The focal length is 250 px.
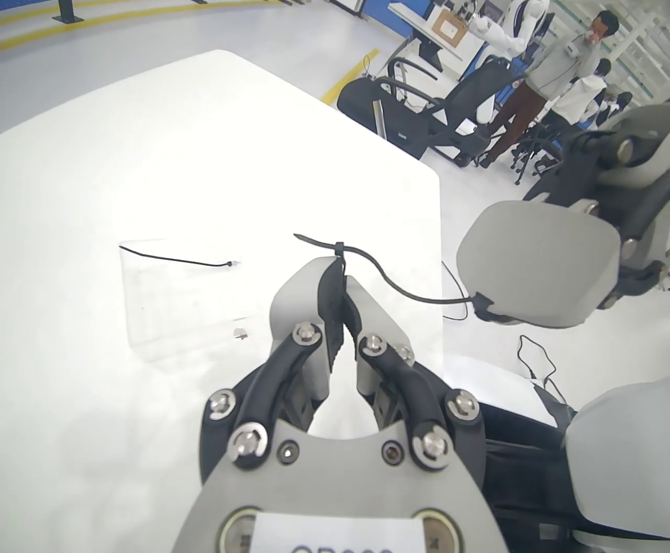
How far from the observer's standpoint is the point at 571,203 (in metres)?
0.087

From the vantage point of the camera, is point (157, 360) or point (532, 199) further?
point (157, 360)

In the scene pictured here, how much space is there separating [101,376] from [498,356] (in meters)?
1.523

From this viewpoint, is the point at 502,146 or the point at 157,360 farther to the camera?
the point at 502,146

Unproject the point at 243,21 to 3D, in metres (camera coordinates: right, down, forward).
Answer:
(-0.982, -2.564, 2.343)

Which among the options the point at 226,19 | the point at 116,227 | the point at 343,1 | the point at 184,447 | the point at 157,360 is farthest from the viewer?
the point at 343,1

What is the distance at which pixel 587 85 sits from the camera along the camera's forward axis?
6.456 feet

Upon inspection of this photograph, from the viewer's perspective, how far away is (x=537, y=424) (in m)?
0.631

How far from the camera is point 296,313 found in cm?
8.7

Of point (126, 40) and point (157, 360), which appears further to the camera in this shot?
point (126, 40)

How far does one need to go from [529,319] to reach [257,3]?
14.214 feet

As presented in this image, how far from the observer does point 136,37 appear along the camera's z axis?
1541mm

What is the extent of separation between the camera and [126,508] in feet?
0.492

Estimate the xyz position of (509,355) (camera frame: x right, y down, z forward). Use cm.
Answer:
(89.8, 42.1, 130.9)

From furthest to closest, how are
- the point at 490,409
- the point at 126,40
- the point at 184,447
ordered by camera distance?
1. the point at 126,40
2. the point at 490,409
3. the point at 184,447

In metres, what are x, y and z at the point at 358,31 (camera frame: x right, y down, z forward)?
(0.268, -3.732, 3.605)

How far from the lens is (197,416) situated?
195mm

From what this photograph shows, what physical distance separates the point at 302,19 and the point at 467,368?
4.305 meters

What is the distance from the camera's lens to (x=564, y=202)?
3.49 inches

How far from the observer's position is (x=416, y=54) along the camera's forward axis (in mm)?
1751

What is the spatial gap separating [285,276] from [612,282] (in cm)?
27.0

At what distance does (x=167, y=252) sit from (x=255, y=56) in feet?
8.705

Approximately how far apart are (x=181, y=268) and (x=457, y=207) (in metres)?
2.025
